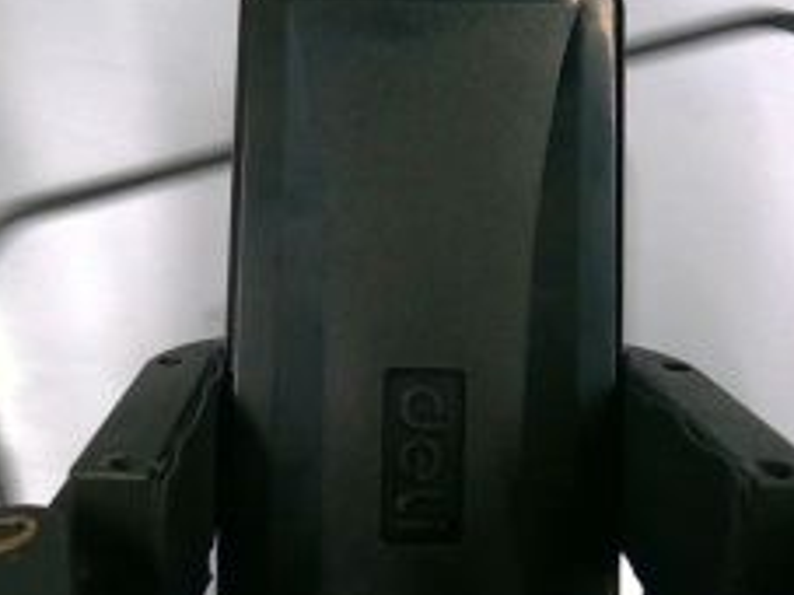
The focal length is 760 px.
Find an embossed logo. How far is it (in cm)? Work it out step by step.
Location: (424, 390)
Edges: (423, 369), (423, 540)
Apparent size = 540 - 369 = 171 px
Actual size ≈ 1.8 cm
Distance from the camera = focal length × actual size / apparent size = 760 × 1.8 / 171 = 8.0 cm
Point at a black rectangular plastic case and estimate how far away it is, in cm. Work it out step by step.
Location: (421, 544)
Edges: (233, 357), (614, 365)
Apparent size = √((614 - 233)² + (365 - 357)²) = 381 px
Actual size ≈ 4.0 cm
Distance from the camera = focal length × actual size / apparent size = 760 × 4.0 / 381 = 8.0 cm
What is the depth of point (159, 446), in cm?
6.8
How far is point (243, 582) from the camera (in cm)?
7.9
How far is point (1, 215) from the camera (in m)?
0.121
